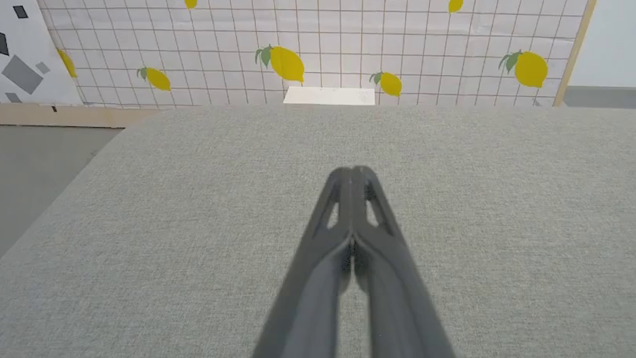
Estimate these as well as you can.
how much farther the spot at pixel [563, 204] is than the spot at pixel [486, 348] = 7.9 cm
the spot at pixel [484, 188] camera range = 31.1 cm
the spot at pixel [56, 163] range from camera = 104.3 cm
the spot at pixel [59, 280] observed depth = 27.2 cm
